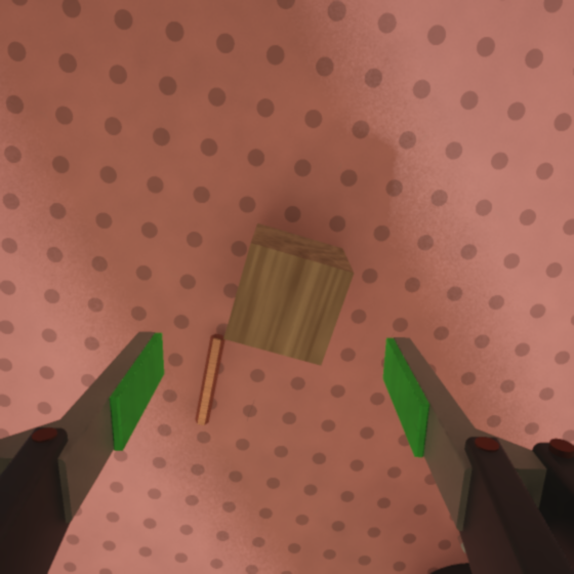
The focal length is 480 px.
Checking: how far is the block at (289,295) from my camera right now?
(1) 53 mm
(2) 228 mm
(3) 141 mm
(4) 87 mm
2

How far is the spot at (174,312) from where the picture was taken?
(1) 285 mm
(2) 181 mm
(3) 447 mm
1

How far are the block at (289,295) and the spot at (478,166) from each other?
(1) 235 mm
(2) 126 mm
2

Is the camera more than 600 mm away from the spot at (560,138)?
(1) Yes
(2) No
2

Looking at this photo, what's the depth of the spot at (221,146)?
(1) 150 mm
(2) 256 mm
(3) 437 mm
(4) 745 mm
2

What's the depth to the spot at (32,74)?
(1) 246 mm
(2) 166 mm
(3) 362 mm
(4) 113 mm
1

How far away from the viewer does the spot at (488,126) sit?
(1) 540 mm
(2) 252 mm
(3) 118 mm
2

